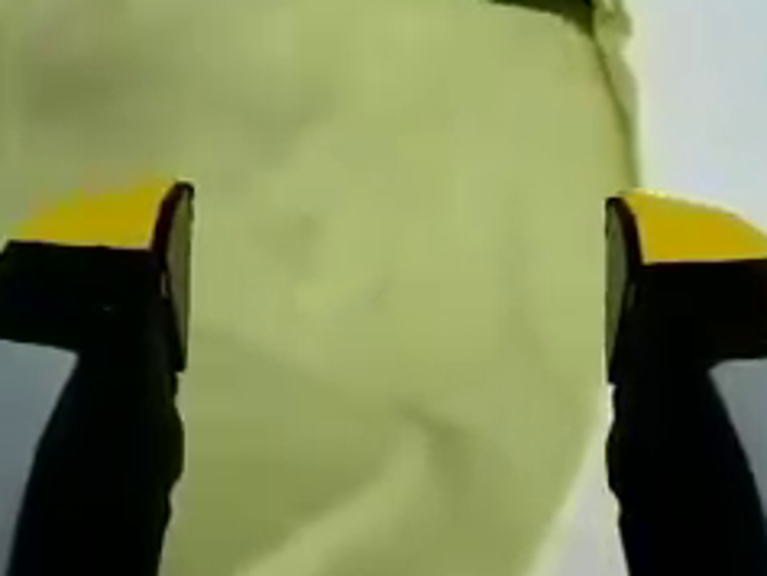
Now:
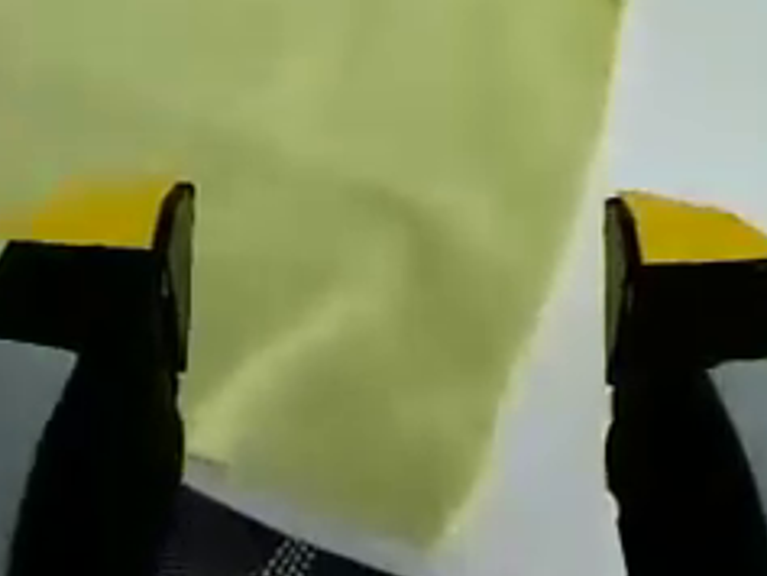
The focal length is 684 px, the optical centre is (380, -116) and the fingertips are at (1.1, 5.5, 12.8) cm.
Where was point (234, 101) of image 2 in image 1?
[254, 316]
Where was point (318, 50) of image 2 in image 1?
[341, 270]
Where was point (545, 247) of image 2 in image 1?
[566, 450]
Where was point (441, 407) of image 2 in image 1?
out of view
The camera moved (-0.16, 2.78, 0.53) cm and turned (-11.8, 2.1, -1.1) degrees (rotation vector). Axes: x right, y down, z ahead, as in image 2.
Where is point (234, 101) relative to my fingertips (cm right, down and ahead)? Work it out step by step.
Match in image 1: (254, 316)
Lens distortion: too large to triangulate
Depth ≈ 18.3 cm
Right of the camera ≈ -4.1 cm
Down from the camera ≈ 6.1 cm
From the fingertips = (right, down, depth) - fingertips = (-4.1, 6.1, 18.3) - (1.1, 5.5, 12.8) = (-5.2, 0.6, 5.5) cm
If I closed now, would that point be between the fingertips? no
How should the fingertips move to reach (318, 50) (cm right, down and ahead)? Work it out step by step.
Match in image 1: (341, 270)
Lens distortion: too large to triangulate
Depth ≈ 19.2 cm
Right of the camera ≈ -1.8 cm
Down from the camera ≈ 4.8 cm
From the fingertips = (right, down, depth) - fingertips = (-1.8, 4.8, 19.2) - (1.1, 5.5, 12.8) = (-2.9, -0.7, 6.4) cm
If I closed now, would that point be between the fingertips? no
